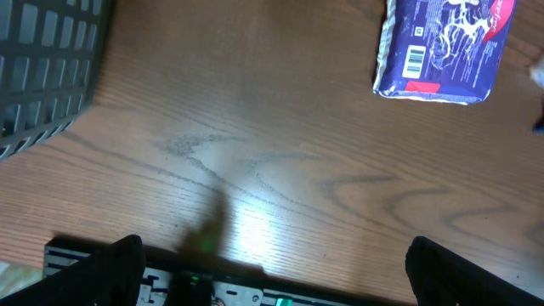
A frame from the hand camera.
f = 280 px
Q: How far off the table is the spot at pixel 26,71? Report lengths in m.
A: Its height is 0.133 m.
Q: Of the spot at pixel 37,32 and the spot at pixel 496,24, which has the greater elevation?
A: It's the spot at pixel 37,32.
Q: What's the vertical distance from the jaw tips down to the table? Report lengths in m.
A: I'd estimate 0.272 m.
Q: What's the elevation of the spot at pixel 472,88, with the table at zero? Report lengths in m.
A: Its height is 0.050 m.
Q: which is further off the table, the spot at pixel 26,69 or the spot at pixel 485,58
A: It's the spot at pixel 26,69.
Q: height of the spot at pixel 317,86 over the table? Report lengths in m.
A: Its height is 0.000 m.
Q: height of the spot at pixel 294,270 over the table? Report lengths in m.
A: It's 0.000 m up.
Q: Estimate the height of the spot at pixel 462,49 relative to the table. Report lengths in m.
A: Its height is 0.049 m.
